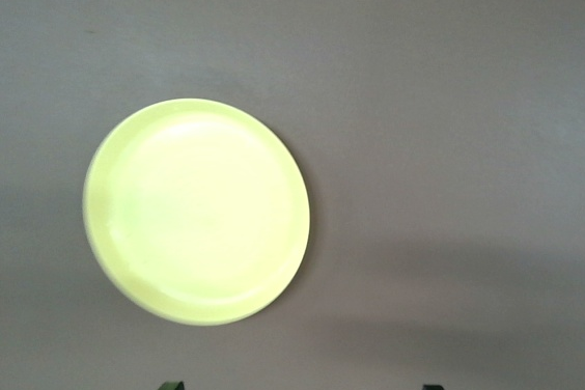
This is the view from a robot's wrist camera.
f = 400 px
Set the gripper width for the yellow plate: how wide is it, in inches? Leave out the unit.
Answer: 7.3
